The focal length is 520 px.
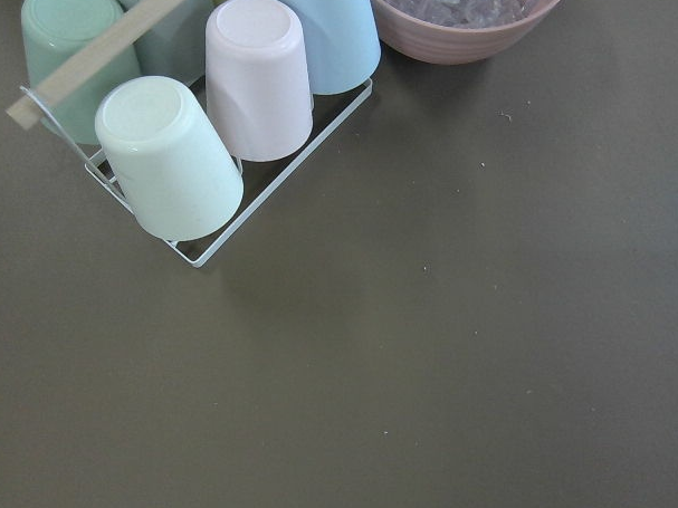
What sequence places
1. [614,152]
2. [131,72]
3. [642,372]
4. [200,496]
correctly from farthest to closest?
[614,152]
[642,372]
[200,496]
[131,72]

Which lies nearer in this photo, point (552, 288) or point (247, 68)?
point (247, 68)

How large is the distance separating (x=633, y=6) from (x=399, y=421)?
467 millimetres

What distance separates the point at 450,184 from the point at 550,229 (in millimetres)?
93

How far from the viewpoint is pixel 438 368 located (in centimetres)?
40.6

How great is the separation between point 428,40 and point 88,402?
0.38m

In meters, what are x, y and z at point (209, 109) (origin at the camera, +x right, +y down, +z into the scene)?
(-0.086, -0.095, 0.345)

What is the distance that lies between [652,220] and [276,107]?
34.1cm

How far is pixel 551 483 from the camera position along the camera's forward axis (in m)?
0.39

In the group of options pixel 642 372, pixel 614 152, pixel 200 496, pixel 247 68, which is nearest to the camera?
pixel 247 68

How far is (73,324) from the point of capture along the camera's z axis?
406mm

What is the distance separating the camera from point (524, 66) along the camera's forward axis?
49.0 cm

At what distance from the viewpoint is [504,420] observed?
15.62 inches

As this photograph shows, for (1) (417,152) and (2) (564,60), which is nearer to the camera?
(1) (417,152)

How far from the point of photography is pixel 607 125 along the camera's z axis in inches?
18.68

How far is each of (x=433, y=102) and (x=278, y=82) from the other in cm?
20.4

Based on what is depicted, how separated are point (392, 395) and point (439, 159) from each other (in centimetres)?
20.8

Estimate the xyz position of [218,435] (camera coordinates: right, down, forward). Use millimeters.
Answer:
(-90, 135, 387)

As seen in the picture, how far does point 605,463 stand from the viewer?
390mm

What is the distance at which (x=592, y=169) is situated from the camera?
1.513 ft

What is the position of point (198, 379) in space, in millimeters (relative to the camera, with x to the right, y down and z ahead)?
(-107, 96, 398)

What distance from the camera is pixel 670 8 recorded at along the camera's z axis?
1.694ft

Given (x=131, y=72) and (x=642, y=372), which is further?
(x=642, y=372)
